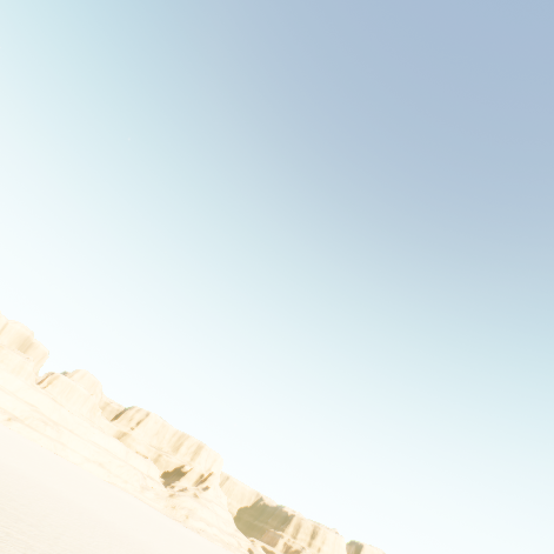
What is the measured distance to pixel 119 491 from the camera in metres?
71.1

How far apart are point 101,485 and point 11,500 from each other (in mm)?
57106

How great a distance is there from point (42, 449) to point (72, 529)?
202 ft

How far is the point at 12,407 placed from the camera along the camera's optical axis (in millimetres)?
79116

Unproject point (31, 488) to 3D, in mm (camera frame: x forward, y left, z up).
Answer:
(25001, 15038, -13348)

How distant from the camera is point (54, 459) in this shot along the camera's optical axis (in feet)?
219

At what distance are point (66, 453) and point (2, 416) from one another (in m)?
14.0

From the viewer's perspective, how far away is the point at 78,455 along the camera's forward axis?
83.0 metres

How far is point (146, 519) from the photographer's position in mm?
51541

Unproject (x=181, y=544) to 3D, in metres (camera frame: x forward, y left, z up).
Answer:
(44.86, 10.73, -31.60)

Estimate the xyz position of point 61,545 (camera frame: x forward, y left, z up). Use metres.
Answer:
(15.71, 8.37, -10.74)

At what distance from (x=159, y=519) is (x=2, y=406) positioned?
127 ft

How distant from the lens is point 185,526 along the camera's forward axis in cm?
7790

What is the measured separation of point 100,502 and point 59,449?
48.8m

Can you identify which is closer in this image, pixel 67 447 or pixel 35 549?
pixel 35 549

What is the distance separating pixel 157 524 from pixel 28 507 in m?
42.0

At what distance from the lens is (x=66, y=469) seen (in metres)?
58.7

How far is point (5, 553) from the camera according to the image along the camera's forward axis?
11532 millimetres

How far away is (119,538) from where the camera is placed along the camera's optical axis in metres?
24.9
